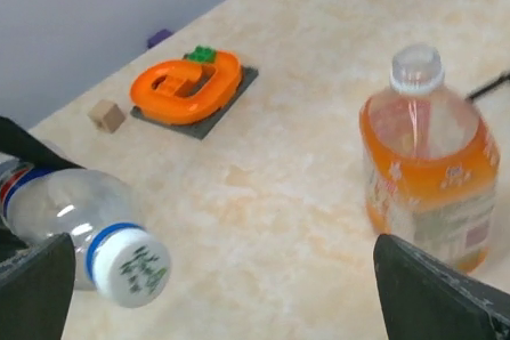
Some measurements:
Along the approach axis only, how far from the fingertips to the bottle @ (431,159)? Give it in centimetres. 12.0cm
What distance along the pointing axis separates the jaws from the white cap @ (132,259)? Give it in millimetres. 18mm
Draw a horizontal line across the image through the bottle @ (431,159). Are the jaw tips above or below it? below
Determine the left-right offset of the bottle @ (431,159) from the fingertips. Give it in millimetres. right: 122mm
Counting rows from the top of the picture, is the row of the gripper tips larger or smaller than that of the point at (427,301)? smaller
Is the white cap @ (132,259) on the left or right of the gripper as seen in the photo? left
